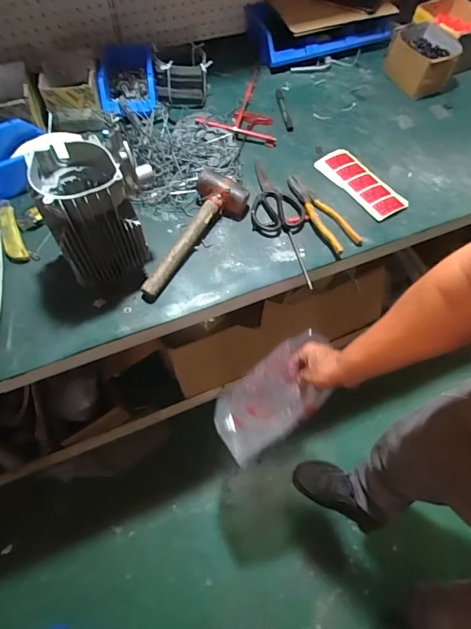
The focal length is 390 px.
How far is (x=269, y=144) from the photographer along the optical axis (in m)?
0.851

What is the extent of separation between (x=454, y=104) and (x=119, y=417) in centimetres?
121.6

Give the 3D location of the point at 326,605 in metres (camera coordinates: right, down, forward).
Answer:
(0.244, 0.779, 1.036)

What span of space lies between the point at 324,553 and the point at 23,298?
1.032 m

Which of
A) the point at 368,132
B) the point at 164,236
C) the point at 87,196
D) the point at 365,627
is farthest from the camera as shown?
the point at 365,627

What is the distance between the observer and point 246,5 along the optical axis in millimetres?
1007

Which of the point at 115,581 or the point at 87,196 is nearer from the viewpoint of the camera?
the point at 87,196

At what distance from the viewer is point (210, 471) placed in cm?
120.2

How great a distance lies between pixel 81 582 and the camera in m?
1.052

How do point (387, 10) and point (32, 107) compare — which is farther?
point (387, 10)

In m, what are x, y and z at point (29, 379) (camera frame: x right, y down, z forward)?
(-0.328, 0.103, 0.614)

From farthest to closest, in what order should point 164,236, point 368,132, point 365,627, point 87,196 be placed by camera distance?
point 365,627
point 368,132
point 164,236
point 87,196

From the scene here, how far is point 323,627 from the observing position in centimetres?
101.3

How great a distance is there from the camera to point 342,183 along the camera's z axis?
79.3 cm

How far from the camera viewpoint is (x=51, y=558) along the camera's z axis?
106.9 cm

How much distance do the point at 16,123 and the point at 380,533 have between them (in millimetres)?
1358

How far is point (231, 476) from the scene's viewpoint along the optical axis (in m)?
1.195

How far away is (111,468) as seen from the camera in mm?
1189

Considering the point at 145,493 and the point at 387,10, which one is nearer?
the point at 387,10

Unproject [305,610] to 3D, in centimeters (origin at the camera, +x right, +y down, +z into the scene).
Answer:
(18.6, 79.0, 103.3)

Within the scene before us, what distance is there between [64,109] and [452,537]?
143.9cm

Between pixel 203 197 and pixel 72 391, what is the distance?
2.226 ft

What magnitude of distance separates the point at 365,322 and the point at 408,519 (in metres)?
0.582
